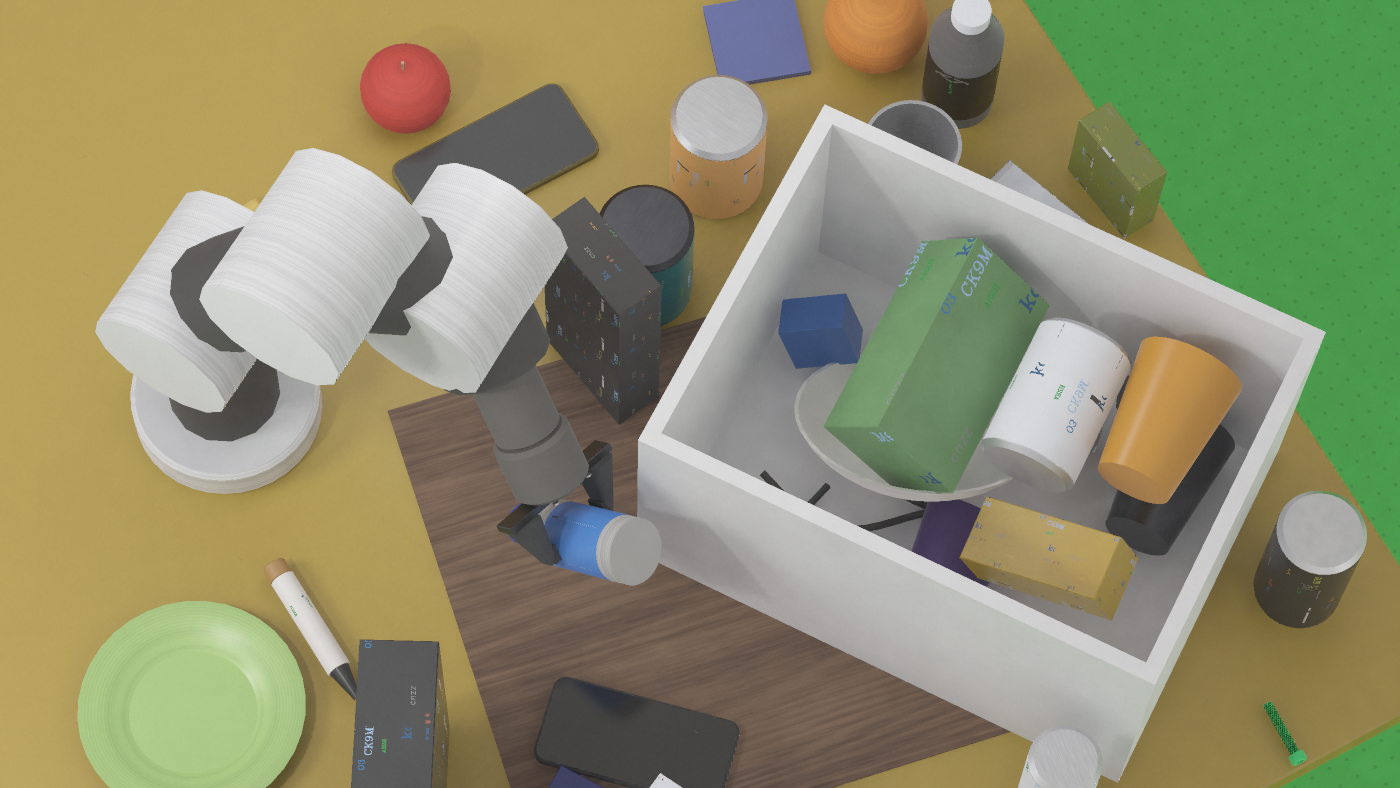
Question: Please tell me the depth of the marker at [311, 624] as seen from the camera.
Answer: Roughly 2.93 metres.

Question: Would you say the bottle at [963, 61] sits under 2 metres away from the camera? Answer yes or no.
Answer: No.

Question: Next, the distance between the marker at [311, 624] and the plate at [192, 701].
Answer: Roughly 0.10 metres.

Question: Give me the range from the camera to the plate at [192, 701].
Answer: Roughly 2.92 metres.

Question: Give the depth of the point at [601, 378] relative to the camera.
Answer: Roughly 2.98 metres.

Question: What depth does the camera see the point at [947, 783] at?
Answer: Roughly 2.91 metres.

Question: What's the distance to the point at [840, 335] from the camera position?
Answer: Roughly 2.98 metres.

